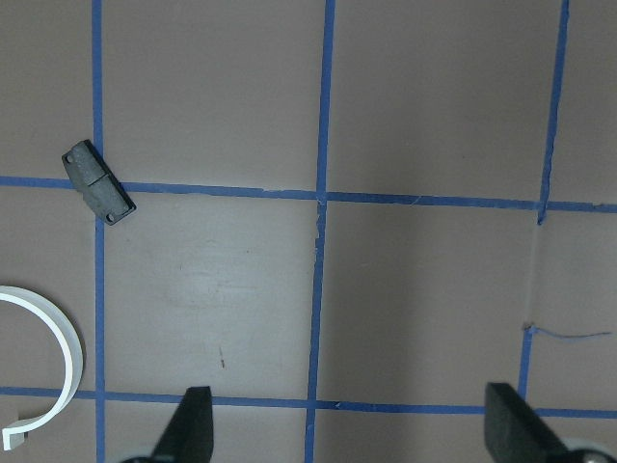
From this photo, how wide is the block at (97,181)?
4.1 cm
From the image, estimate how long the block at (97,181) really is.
8.9 cm
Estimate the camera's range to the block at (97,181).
47.1 cm
